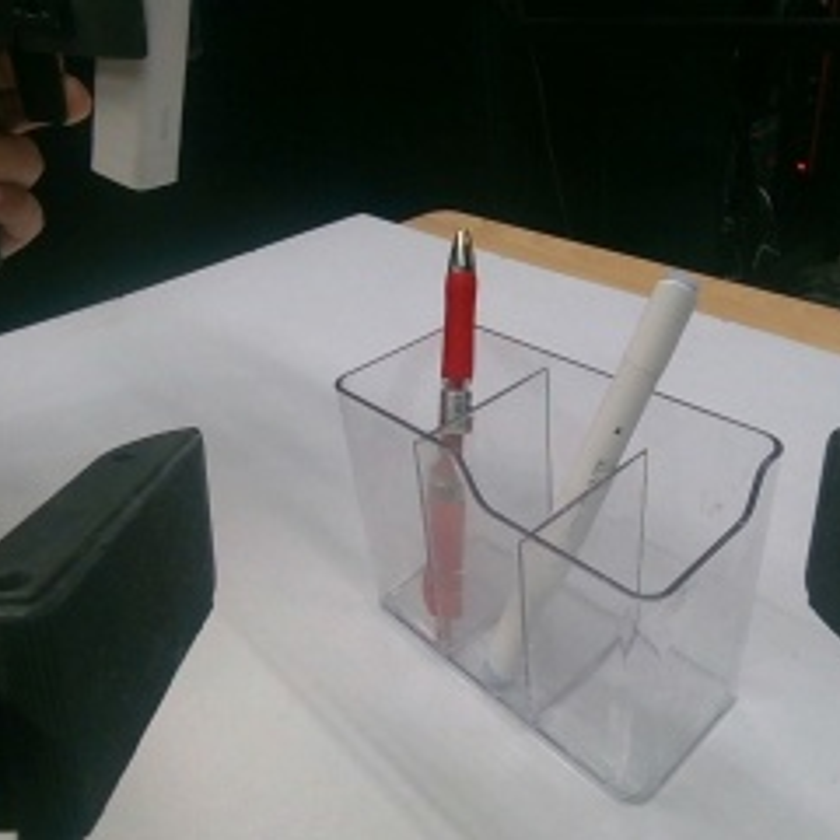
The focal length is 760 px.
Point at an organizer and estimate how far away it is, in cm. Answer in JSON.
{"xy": [593, 628], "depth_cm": 19.6}
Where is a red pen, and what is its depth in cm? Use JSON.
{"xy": [460, 337], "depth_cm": 27.0}
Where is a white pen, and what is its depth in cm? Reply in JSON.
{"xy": [673, 292], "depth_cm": 21.2}
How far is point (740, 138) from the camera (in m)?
1.861
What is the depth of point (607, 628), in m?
0.192
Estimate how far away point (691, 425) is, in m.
0.225
